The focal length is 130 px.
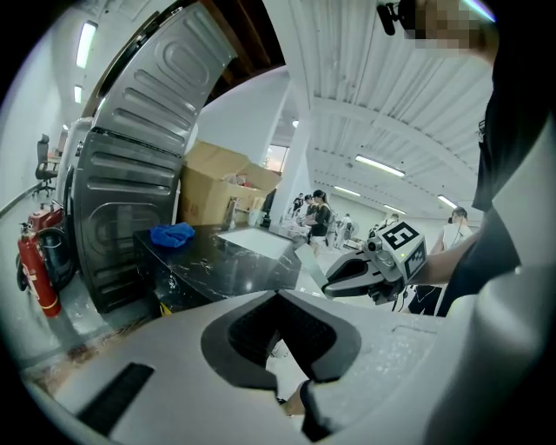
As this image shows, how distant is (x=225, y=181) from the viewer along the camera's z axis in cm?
66.5

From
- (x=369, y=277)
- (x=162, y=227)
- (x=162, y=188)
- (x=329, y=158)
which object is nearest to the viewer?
(x=369, y=277)

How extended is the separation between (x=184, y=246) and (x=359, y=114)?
2519mm

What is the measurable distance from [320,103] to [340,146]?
1545mm

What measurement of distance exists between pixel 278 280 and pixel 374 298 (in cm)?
23.5

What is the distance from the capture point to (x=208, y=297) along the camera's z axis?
0.207 metres

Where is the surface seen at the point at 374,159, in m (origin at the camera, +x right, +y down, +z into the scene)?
(2.178, -1.438, 2.385)

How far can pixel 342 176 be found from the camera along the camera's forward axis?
4.284 m

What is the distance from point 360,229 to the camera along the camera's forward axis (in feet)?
13.522

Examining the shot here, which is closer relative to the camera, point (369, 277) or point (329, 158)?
point (369, 277)

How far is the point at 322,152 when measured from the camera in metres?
3.429

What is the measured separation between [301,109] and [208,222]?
88.84 inches

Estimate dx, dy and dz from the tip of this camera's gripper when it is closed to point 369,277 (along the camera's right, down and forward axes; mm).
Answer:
(147, 39, 76)

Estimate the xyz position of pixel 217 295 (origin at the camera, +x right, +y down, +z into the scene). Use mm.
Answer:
(-116, 138, 221)

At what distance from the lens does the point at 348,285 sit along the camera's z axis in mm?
191

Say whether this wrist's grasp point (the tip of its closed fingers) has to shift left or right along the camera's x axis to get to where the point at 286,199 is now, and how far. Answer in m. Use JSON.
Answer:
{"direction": "right", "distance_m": 0.128}

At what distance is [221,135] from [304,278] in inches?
95.53

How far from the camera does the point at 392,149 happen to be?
2.021 m

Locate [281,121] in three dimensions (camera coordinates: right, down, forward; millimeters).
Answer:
(96, -2483, 2714)

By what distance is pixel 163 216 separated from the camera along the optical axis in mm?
604

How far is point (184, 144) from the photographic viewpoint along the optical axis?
1.848ft

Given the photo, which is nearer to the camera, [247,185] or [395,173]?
[247,185]

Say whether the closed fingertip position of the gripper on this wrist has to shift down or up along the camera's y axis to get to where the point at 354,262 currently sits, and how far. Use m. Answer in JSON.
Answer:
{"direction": "down", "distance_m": 0.023}

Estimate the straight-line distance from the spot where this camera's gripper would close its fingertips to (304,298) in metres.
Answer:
0.022

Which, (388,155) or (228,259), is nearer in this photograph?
(228,259)

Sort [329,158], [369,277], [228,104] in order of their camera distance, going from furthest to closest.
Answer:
[329,158] → [228,104] → [369,277]

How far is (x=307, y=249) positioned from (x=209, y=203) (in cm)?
64.4
